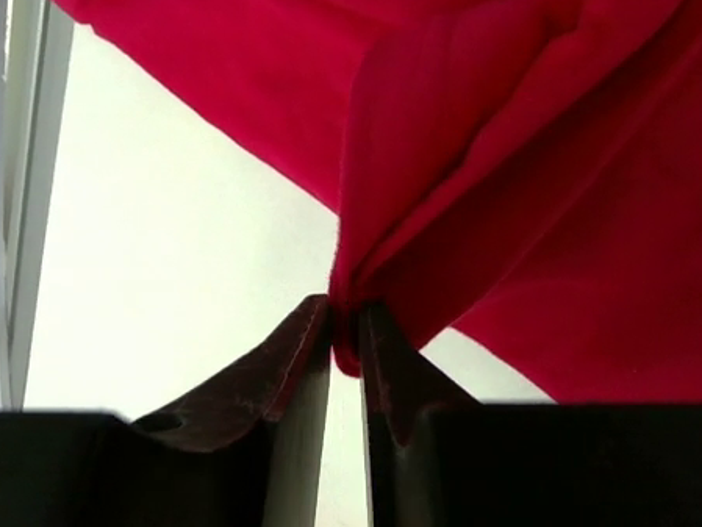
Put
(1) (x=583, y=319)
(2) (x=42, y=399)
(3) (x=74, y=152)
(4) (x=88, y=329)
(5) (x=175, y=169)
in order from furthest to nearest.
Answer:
(2) (x=42, y=399) → (4) (x=88, y=329) → (3) (x=74, y=152) → (5) (x=175, y=169) → (1) (x=583, y=319)

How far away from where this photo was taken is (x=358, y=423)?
0.265 m

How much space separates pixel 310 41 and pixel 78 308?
256 mm

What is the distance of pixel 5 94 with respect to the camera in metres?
0.366

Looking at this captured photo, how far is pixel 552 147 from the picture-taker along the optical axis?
152 mm

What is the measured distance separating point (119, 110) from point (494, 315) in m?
0.206

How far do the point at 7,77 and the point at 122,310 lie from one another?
0.155 metres

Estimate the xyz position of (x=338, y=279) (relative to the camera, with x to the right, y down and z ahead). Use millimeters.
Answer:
(-3, 4, 146)

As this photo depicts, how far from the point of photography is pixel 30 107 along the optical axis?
35.0 centimetres

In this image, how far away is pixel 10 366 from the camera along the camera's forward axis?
19.31 inches

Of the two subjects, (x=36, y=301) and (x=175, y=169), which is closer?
(x=175, y=169)

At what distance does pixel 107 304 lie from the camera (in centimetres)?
35.8

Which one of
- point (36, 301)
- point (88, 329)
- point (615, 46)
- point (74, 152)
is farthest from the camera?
point (36, 301)

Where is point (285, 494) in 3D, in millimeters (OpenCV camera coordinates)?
(-9, 30, 82)

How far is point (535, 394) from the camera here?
8.16 inches

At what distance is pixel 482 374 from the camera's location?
0.714 feet

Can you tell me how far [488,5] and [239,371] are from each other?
0.366 feet

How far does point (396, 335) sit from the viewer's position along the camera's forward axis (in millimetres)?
114

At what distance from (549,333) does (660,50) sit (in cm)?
8.3

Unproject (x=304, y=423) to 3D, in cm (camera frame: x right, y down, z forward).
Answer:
(-0.8, 2.7, 10.4)

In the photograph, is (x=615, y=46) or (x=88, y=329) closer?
(x=615, y=46)

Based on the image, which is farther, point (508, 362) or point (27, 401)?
point (27, 401)

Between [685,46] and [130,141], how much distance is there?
24.2cm
